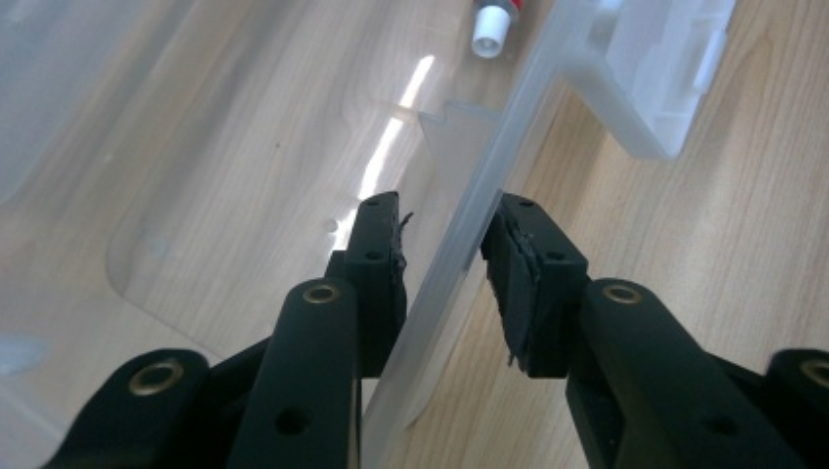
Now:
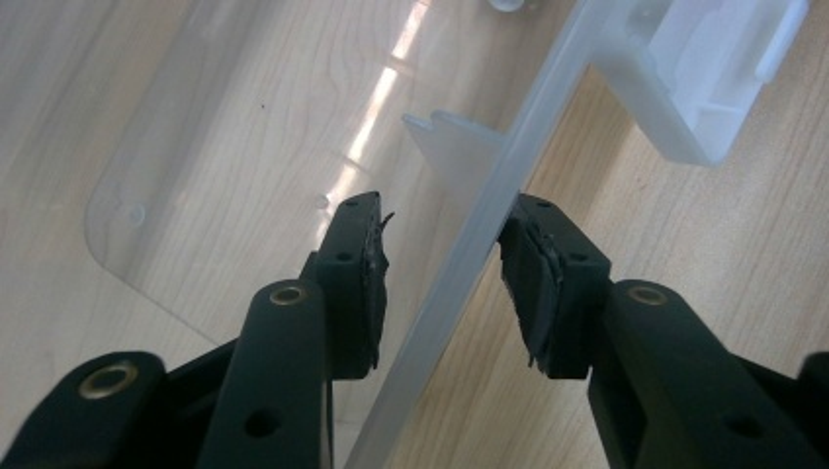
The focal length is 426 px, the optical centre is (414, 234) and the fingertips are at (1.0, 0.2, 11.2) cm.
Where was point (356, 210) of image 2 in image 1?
[378, 209]
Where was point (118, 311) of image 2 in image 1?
[134, 335]
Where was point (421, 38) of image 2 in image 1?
[422, 83]
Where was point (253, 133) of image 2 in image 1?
[270, 168]
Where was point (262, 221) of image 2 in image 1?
[278, 245]
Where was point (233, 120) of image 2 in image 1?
[252, 157]
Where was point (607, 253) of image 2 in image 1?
[591, 258]
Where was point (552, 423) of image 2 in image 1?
[555, 423]
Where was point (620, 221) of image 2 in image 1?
[605, 234]
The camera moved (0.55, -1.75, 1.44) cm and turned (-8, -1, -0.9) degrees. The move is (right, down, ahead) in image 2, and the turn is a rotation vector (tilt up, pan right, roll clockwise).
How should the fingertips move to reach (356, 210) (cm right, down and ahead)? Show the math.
In image 1: (378, 209)
Lens distortion: small
With the camera's turn undone = (378, 209) rotated by (8, 1, 0.9) degrees = (386, 148)
Shift in y = 148 − 210 = -62 px
Pixels from centre = 148 − 234 = -86 px
Depth = (focal length × move down − pixels from centre × move ahead) ÷ shift = (426 × (-1.75) − (-86) × 1.44) ÷ (-62) = (-745.5 − (-123.84)) ÷ (-62) = -621.66 ÷ (-62) = 10.0 cm
Right of the camera = (x − centre x) × depth ÷ focal length = (356 − 414) × 10.0 ÷ 426 = -1.4 cm
Down from the camera = (y − centre y) × depth ÷ focal length = (210 − 234) × 10.0 ÷ 426 = -0.6 cm
From the fingertips = (right, down, depth) − fingertips = (-1.4, -0.6, 10.0) − (1.0, 0.2, 11.2) = (-2.4, -0.8, -1.2) cm
Would the fingertips close on that exact spot? maybe
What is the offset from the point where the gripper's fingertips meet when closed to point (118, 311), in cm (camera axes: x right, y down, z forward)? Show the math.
In image 1: (134, 335)
Lens distortion: small
With the camera's turn undone = (134, 335) rotated by (8, 1, 0.9) degrees = (149, 269)
Shift in y = 269 − 311 = -42 px
Pixels from centre = 269 − 234 = 35 px
Depth = (focal length × move down − pixels from centre × move ahead) ÷ shift = (426 × (-1.75) − 35 × 1.44) ÷ (-42) = (-745.5 − 50.4) ÷ (-42) = -795.9 ÷ (-42) = 18.9 cm
Right of the camera ≈ -13.3 cm
Down from the camera ≈ 3.5 cm
From the fingertips = (right, down, depth) − fingertips = (-13.3, 3.5, 18.9) − (1.0, 0.2, 11.2) = (-14.3, 3.3, 7.7) cm
Would the fingertips close on that exact spot? no
